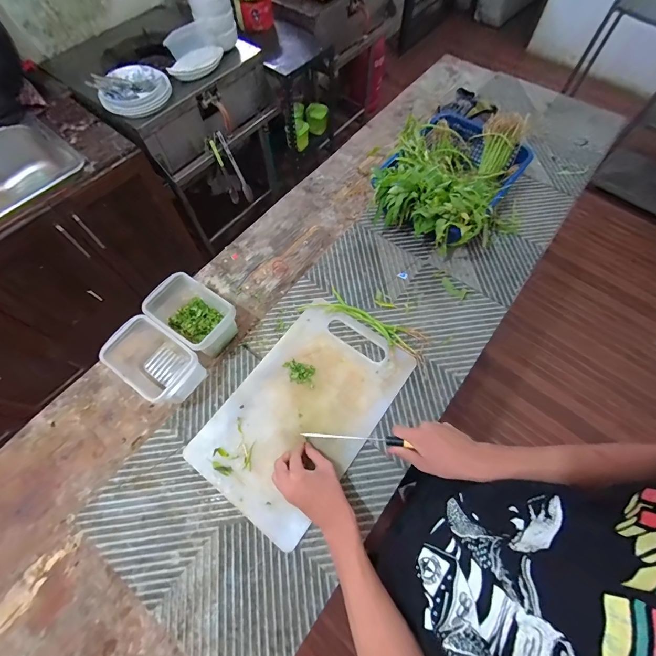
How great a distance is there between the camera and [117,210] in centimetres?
110.0

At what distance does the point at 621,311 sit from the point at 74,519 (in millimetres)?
2461

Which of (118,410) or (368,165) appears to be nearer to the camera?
(118,410)

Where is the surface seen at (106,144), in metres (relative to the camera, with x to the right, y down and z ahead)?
(-0.725, -0.600, 1.082)

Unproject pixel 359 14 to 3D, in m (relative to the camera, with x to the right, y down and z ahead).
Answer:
(0.141, -1.394, 1.474)

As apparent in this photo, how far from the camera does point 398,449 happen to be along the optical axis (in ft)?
1.777

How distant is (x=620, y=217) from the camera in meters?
2.009

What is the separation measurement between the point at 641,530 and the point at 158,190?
146.9 cm

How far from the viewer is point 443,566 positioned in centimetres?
39.8

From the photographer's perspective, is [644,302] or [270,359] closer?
[270,359]

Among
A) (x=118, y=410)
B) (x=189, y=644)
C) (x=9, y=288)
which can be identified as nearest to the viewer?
(x=189, y=644)

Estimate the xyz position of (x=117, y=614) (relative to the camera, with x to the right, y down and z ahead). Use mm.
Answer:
(-320, 436, 503)

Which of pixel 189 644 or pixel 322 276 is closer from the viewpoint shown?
pixel 189 644

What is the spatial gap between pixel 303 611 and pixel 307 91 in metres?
2.034

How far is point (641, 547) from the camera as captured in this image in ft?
0.800

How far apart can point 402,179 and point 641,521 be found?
0.613 metres

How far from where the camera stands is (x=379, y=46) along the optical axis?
1675 mm

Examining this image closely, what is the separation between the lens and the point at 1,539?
1.776 ft

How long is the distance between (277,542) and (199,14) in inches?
62.35

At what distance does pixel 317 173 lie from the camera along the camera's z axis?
884mm

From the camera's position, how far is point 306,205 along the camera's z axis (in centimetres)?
83.6

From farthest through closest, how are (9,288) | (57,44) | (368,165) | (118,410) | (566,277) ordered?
1. (566,277)
2. (57,44)
3. (9,288)
4. (368,165)
5. (118,410)

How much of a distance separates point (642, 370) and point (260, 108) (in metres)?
2.252
